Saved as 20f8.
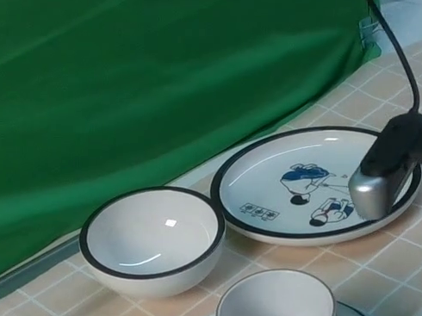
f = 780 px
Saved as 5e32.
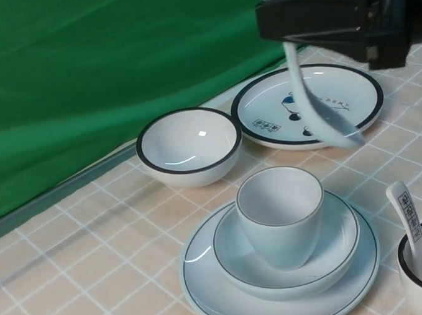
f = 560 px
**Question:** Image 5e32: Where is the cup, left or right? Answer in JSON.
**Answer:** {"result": "right"}

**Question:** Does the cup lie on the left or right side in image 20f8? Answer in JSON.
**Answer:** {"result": "right"}

